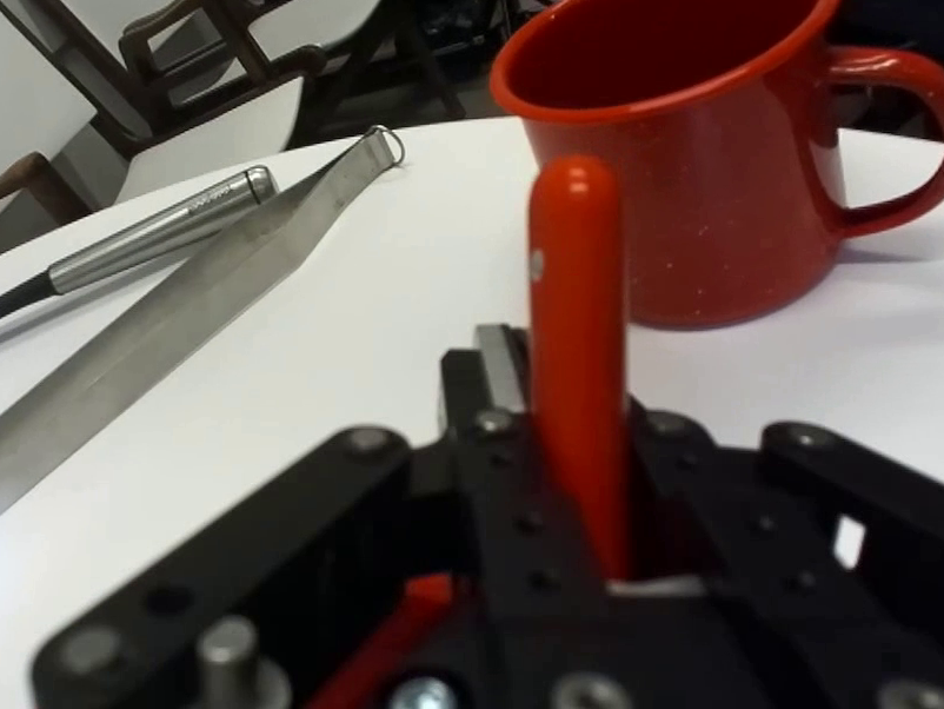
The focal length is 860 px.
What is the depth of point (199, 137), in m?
1.598
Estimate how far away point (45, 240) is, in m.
0.545
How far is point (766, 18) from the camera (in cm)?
24.4
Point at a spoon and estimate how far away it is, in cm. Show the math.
Location: (577, 331)
Opposite edges: (531, 369), (625, 368)
Size in pixels = √((625 − 531)² + (369 − 368)²) = 94 px
True size ≈ 1.3 cm
Distance from the camera = focal length × true size ÷ size in pixels = 860 × 1.3 ÷ 94 = 11.9 cm
